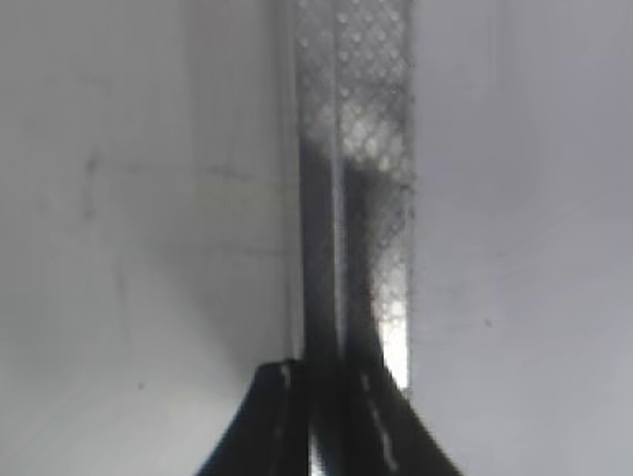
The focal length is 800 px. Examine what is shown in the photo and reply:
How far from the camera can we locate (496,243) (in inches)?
4.75

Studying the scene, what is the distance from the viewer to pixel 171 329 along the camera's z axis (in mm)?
124

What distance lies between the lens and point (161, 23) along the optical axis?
0.354ft

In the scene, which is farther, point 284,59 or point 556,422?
point 556,422

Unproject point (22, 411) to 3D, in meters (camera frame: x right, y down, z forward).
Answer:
(-0.045, 0.027, 0.125)

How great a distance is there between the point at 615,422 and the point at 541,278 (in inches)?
1.16

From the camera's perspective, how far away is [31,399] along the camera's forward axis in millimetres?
125

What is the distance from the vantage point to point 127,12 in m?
0.11

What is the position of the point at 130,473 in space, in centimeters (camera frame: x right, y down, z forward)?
(-3.0, 3.8, 13.0)

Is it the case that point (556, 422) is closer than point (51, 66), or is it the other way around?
point (51, 66)

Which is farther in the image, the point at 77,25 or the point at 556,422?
the point at 556,422

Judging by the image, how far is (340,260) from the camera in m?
0.12

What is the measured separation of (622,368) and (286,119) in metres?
0.07

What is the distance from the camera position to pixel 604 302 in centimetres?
12.6

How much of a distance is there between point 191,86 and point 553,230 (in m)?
0.06

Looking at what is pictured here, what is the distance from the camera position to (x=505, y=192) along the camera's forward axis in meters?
0.12

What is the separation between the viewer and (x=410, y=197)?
11.7 centimetres

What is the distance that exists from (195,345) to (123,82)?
0.04 metres

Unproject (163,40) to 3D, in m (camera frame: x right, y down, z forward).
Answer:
(-0.021, -0.027, 0.108)
